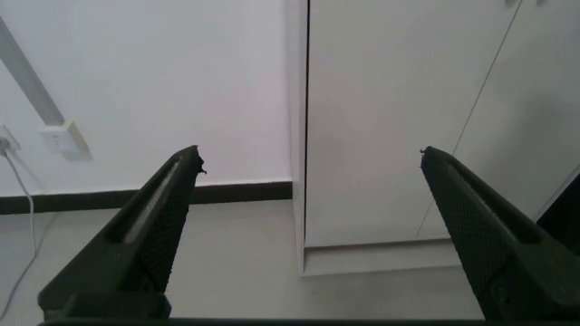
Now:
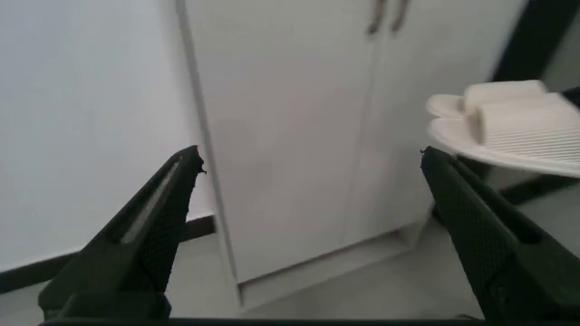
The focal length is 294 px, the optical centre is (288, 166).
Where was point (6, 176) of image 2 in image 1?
[139, 108]
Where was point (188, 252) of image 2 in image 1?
[264, 212]
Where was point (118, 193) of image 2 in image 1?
[217, 141]
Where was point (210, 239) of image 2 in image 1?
[286, 204]
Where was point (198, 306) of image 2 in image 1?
[264, 260]
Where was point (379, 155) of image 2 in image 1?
[486, 146]
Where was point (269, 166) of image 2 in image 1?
[364, 132]
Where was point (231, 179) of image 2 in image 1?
[324, 138]
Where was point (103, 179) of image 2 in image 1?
[208, 126]
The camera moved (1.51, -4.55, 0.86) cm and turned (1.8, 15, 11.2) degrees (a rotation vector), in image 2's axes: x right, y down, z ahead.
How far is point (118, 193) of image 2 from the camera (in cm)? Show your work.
Same point in image 1: (217, 141)
Lens distortion: small
Corrected for the turn = (217, 141) rotated by (-1.8, -15, -11.2) degrees = (125, 172)
Disparity in y = 172 − 193 = -21 px
Pixels from centre = 172 − 166 = 6 px
Depth = (focal length × move down − pixels from centre × move ahead) / disparity = (294 × (-4.55) − 6 × 0.86) / (-21) = (-1337.7 − 5.16) / (-21) = -1342.86 / (-21) = 63.9 cm
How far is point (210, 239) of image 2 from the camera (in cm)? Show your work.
Same point in image 1: (286, 204)
Lens distortion: small
Corrected for the turn = (286, 204) rotated by (-1.8, -15, -11.2) degrees = (216, 222)
Disparity in y = 222 − 239 = -17 px
Pixels from centre = 222 − 166 = 56 px
Depth = (focal length × move down − pixels from centre × move ahead) / disparity = (294 × (-4.55) − 56 × 0.86) / (-17) = (-1337.7 − 48.16) / (-17) = -1385.86 / (-17) = 81.5 cm
